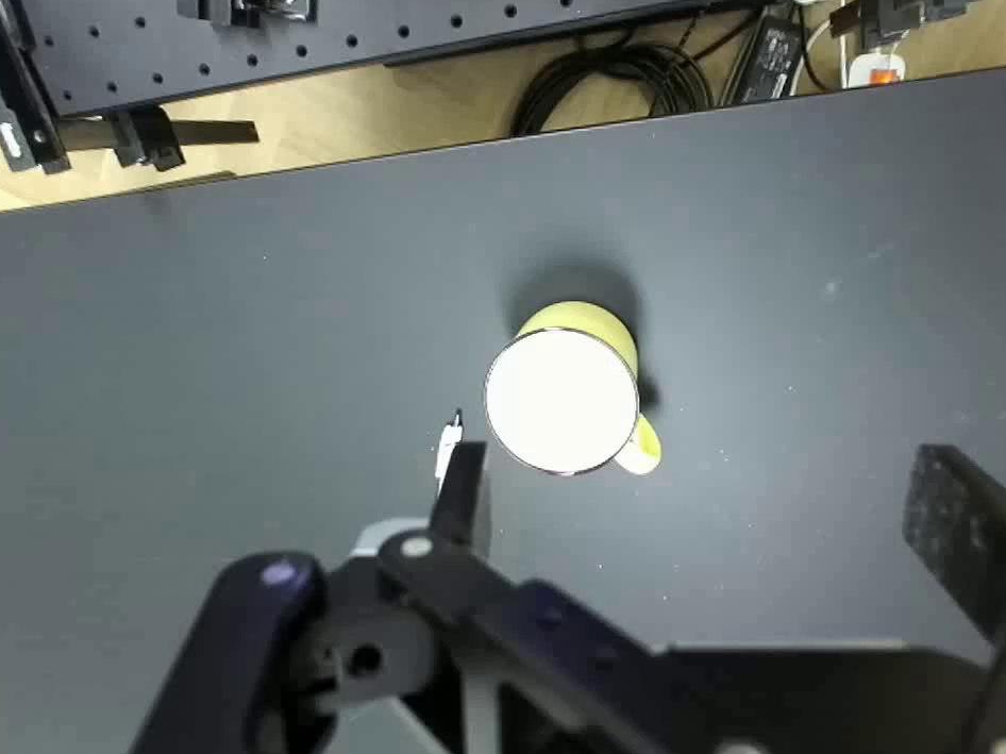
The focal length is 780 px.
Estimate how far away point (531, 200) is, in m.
0.517
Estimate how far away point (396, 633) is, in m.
0.114
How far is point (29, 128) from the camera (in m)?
0.449
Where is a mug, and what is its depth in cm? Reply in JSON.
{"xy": [559, 396], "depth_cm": 47.0}
